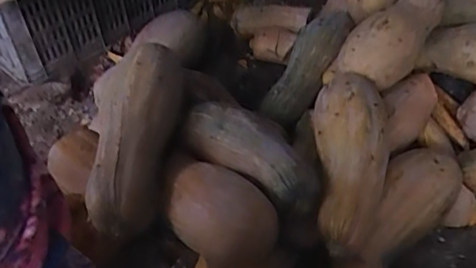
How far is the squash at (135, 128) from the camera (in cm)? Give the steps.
Opposite edges: (145, 43), (120, 235)
Real size ≈ 35.0 cm
Size in pixels = √((145 − 120)² + (235 − 43)²) = 194 px
Focal length ≈ 500 px
Depth = focal length × real size / size in pixels = 500 × 35.0 / 194 = 90.2 cm
